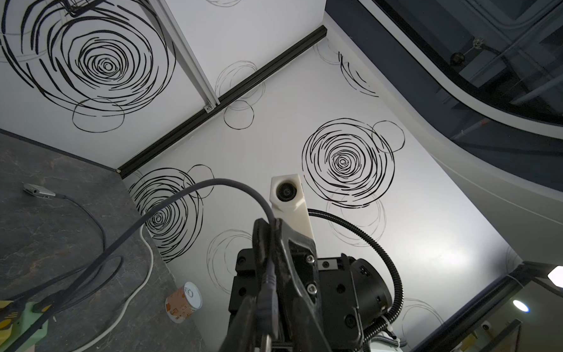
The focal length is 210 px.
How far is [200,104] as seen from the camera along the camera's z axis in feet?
2.575

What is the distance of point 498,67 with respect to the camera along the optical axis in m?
1.766

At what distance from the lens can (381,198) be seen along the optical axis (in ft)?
2.426

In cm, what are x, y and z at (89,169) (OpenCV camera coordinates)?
(-55.8, -1.7, 59.7)

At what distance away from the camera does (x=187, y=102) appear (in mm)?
738

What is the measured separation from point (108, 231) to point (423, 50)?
7.487 ft

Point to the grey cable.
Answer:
(184, 194)

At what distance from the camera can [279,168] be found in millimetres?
776

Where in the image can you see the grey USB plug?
(266, 311)

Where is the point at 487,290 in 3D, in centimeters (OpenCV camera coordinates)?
(62.4, 32.4, 65.2)

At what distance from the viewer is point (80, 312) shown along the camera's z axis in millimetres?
352

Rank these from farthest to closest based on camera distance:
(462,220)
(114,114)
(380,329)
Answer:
(462,220) > (114,114) > (380,329)

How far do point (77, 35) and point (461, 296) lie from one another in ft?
3.849

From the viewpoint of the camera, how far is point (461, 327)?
61.6cm

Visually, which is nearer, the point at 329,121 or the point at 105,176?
the point at 105,176

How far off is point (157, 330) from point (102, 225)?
277mm

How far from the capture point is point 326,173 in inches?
30.17

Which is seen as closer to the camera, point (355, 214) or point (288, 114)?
point (355, 214)

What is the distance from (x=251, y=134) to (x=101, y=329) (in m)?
0.640
